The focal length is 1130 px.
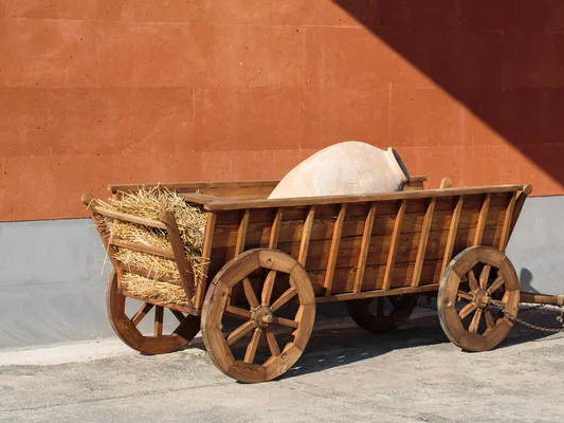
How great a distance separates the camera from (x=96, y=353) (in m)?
9.77

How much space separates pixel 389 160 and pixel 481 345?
174 cm

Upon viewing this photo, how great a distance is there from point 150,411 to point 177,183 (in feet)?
7.94

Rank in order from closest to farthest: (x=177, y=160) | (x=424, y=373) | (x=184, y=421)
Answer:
(x=184, y=421), (x=424, y=373), (x=177, y=160)

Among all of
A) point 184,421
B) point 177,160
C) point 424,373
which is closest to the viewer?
point 184,421

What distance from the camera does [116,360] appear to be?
943 cm

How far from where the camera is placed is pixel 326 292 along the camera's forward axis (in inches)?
348

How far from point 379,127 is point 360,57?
2.41 feet

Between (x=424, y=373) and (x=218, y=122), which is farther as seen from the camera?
(x=218, y=122)

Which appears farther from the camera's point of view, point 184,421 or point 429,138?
point 429,138

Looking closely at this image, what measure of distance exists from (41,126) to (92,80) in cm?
61

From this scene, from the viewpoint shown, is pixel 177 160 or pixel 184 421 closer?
pixel 184 421

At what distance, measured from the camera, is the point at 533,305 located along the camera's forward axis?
11861 millimetres

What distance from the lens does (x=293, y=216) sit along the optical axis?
8515mm

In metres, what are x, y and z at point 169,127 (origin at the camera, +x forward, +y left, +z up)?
(10.43, 1.04, 0.78)

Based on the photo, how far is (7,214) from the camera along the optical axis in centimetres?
987

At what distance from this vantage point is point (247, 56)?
35.2 ft

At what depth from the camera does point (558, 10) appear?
492 inches

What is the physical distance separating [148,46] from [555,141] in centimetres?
487

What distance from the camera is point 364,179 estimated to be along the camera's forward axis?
30.2 feet

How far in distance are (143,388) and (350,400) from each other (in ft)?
5.20

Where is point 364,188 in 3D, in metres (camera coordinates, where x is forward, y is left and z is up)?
(9.17, -0.67, 0.18)

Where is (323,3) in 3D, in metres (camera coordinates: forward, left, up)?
(11.11, -0.41, 2.04)
